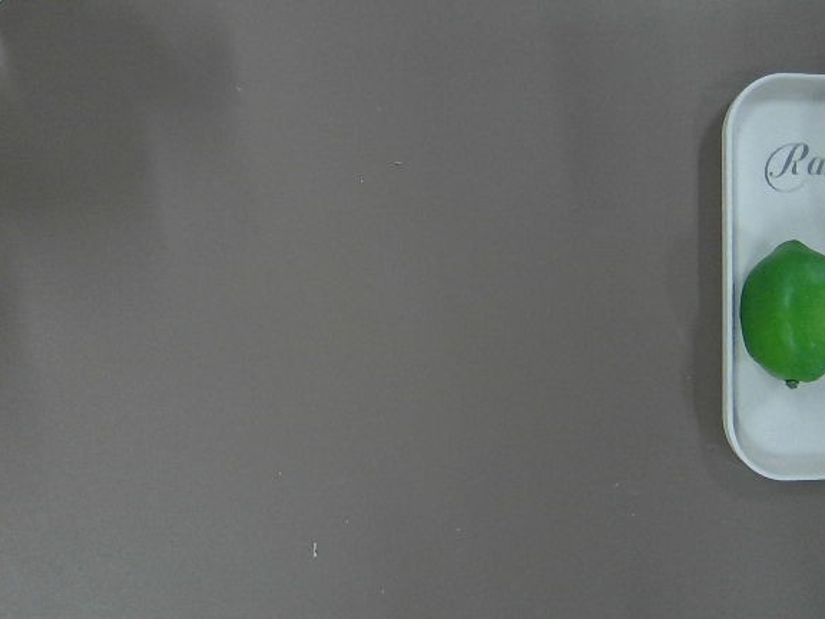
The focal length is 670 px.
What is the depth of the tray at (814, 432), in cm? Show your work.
Physical span ≈ 22.2 cm
Edge pixels: (801, 75), (801, 479)
Apparent span = 479 - 75 = 404 px
Distance = focal length × physical span / apparent span = 670 × 22.2 / 404 = 36.8 cm
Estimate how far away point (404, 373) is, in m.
0.352
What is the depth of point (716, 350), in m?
0.368
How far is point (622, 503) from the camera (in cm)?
36.3
